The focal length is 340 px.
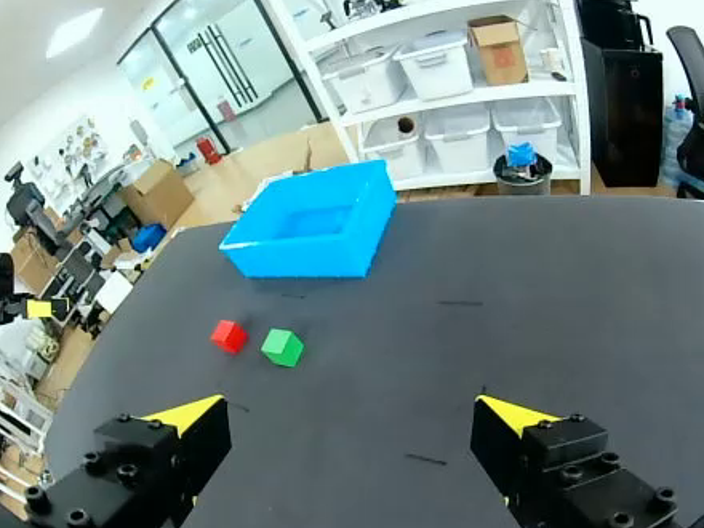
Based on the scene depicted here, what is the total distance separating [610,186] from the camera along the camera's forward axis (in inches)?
50.64

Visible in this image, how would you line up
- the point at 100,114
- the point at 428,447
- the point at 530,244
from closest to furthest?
the point at 428,447 < the point at 530,244 < the point at 100,114

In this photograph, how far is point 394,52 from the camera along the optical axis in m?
1.281

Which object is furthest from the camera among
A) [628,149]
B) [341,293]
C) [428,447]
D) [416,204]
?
[628,149]

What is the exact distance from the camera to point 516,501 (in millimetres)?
66

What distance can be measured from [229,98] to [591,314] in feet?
14.094

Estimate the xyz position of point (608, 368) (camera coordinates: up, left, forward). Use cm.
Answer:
(-8.5, -21.4, 21.3)

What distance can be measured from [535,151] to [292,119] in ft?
9.973

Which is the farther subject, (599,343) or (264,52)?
(264,52)

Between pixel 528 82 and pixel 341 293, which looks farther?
pixel 528 82

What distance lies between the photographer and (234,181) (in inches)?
120.11

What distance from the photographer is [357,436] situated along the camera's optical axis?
0.892 feet

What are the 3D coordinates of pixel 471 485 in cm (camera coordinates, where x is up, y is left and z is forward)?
(-16.5, -8.9, 20.3)

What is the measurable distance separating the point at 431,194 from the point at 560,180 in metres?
0.681

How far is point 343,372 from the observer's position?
0.329 metres

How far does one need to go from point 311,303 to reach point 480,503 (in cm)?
30.0

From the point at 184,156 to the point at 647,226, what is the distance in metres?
5.097

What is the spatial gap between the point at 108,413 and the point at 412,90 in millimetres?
1543

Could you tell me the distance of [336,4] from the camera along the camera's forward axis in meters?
1.246

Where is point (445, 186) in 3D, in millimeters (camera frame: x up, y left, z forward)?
(404, -477, 1668)

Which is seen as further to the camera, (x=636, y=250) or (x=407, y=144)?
(x=407, y=144)

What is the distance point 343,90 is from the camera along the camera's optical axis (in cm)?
137.0

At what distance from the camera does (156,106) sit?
377.9cm
